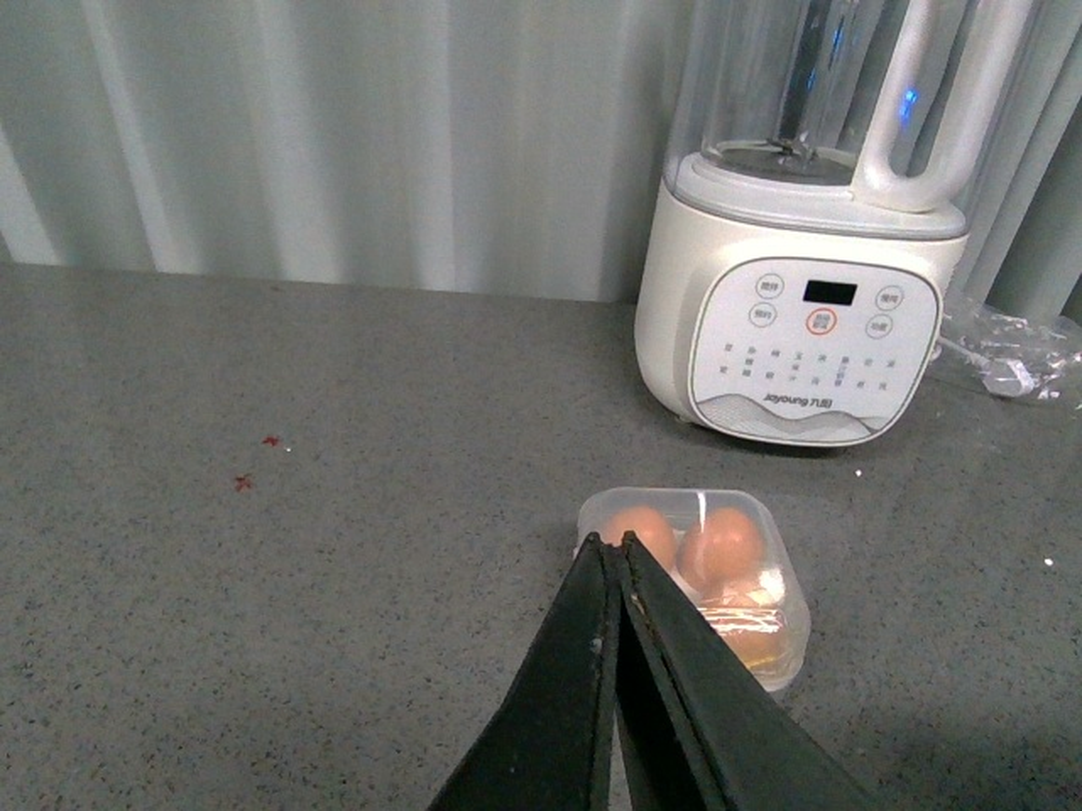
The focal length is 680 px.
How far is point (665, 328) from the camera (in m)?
0.471
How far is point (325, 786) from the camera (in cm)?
26.7
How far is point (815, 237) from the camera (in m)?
0.401
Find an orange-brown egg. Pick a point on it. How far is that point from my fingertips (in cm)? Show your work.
Where the fingertips would meet: pixel (599, 557), depth: about 10.2 cm
Orange-brown egg: pixel (722, 548), depth: about 31.5 cm
Forward = object depth - fingertip depth = 31.5 - 10.2 = 21.3 cm
Right of the fingertips: about 7.6 cm
Down from the fingertips: about 4.1 cm
Distance = sqrt(forward^2 + right^2 + down^2) = sqrt(21.3^2 + 7.6^2 + 4.1^2) = 23.0 cm
